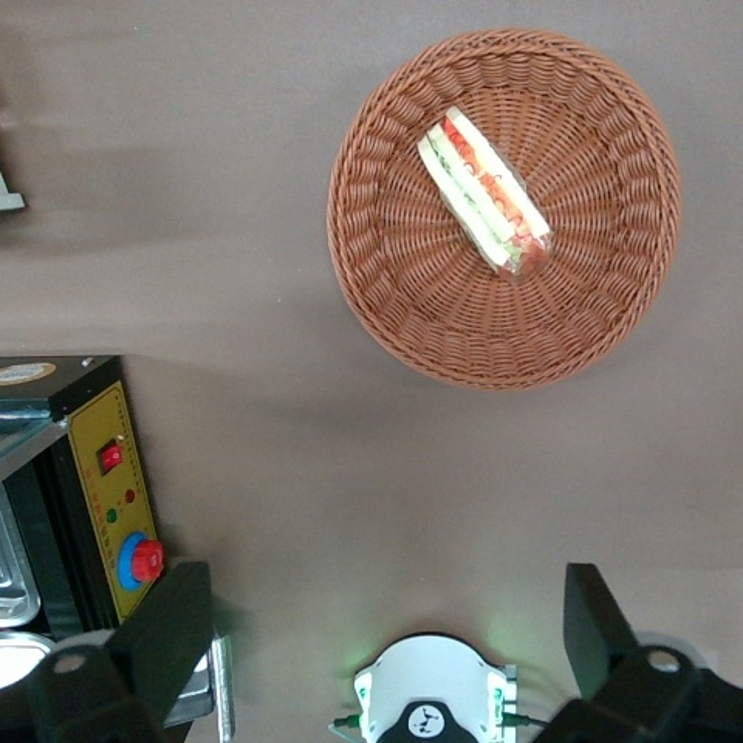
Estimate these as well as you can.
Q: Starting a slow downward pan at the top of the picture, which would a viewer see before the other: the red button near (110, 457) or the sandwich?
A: the sandwich
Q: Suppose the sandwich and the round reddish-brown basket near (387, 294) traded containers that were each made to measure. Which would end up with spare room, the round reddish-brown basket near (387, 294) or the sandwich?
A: the sandwich
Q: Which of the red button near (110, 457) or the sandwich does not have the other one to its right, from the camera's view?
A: the sandwich
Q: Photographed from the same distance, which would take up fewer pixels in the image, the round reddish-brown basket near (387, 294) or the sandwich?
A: the sandwich
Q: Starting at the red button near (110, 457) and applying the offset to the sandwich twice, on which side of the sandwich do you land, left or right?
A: right
